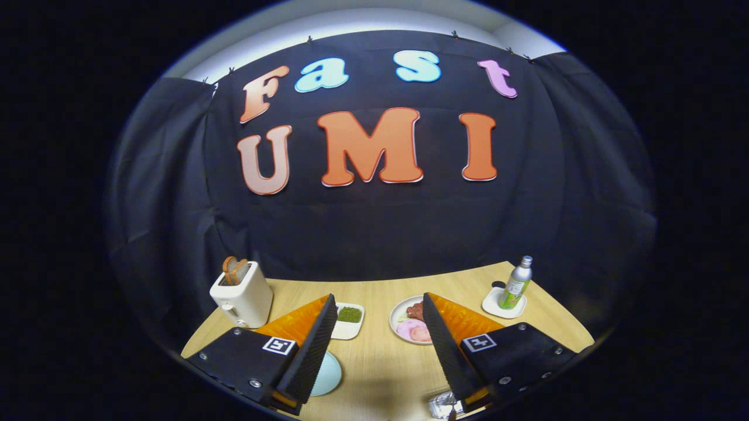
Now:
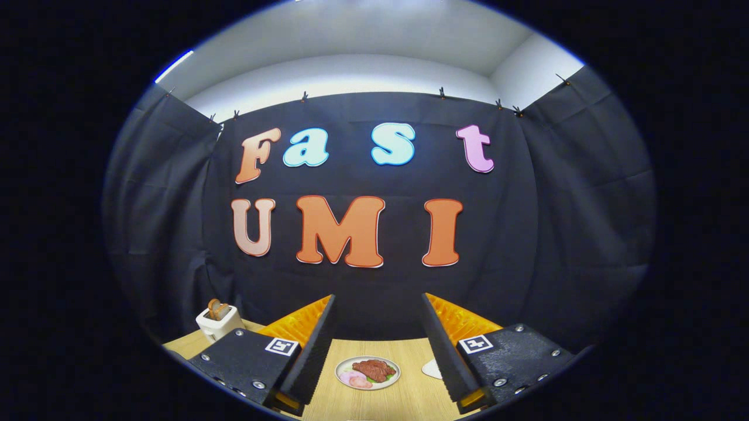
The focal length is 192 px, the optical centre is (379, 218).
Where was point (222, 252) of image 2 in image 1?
[231, 204]
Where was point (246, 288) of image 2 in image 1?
[263, 238]
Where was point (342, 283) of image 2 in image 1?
[377, 206]
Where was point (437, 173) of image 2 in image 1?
[467, 92]
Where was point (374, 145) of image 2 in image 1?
[398, 66]
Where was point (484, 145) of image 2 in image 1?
[505, 76]
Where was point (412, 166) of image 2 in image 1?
[441, 84]
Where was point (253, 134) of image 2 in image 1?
[255, 77]
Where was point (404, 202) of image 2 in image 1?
[438, 113]
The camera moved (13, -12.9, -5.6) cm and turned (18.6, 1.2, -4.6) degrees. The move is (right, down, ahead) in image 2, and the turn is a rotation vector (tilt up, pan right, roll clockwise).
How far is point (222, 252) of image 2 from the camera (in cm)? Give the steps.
Same point in image 1: (231, 204)
Lens distortion: too large to triangulate
Depth ≈ 80.0 cm
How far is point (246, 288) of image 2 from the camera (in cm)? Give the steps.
Same point in image 1: (263, 238)
Lens distortion: too large to triangulate
Depth ≈ 79.2 cm
